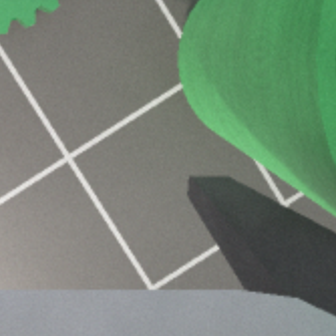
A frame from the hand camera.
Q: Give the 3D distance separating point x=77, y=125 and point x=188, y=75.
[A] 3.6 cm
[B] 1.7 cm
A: [A]
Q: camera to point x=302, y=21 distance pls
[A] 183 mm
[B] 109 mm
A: [B]
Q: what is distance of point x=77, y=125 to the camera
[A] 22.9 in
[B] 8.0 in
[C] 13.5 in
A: [B]
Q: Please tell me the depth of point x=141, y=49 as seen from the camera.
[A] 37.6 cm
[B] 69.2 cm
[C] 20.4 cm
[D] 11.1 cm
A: [C]
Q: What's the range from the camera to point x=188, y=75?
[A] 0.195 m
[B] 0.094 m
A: [A]
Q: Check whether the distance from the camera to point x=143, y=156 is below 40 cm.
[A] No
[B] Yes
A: [B]
